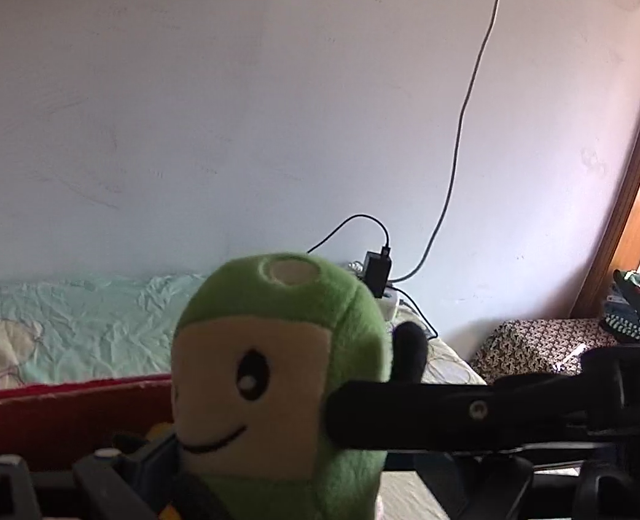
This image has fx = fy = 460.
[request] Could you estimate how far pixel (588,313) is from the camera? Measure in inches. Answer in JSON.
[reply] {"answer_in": 54.5}
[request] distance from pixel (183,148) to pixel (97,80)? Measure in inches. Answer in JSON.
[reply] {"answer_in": 6.8}
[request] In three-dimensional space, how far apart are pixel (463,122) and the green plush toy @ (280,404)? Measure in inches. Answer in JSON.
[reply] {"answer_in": 34.9}
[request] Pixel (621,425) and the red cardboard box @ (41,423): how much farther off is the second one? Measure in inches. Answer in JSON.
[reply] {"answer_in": 7.4}
